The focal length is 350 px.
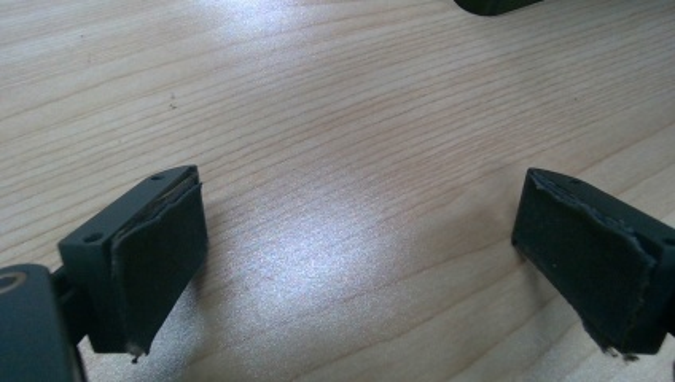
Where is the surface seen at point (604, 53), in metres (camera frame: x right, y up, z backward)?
(0.102, 0.053, -0.132)

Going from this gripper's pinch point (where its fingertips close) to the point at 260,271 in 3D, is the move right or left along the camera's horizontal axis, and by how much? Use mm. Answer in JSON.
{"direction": "left", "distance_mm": 31}

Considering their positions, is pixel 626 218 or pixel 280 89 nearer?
pixel 626 218

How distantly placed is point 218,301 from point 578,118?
12.9cm

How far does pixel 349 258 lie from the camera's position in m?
0.095

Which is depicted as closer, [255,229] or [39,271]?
[39,271]

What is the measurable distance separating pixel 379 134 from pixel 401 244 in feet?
0.121

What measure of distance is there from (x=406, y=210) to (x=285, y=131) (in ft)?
0.150

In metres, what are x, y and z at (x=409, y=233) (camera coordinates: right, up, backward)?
(0.021, -0.012, -0.099)

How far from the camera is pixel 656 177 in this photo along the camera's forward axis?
110mm

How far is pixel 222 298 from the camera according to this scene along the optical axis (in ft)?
0.295

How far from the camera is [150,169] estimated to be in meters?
0.104

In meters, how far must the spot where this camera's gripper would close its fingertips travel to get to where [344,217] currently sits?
0.015

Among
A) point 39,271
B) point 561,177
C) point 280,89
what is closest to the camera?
point 39,271

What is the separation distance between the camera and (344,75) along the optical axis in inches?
4.79

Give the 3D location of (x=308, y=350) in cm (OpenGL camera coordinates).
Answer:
(-0.7, -4.0, -8.6)

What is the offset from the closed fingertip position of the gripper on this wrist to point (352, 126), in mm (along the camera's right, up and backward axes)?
(-5, 23, -2)

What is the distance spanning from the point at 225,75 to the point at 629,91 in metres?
0.145

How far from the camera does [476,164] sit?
109mm

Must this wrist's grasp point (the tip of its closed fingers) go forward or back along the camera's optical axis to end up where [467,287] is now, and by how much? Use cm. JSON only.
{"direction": "back", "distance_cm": 1.8}

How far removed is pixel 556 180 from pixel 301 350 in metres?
0.074

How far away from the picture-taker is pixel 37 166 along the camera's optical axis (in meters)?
0.102

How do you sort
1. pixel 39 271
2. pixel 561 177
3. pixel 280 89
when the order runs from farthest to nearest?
pixel 280 89, pixel 561 177, pixel 39 271

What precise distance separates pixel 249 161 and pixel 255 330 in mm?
49

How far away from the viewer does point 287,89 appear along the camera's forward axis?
0.118 metres

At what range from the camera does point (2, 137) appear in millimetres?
106

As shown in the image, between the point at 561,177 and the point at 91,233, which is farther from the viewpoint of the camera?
the point at 561,177
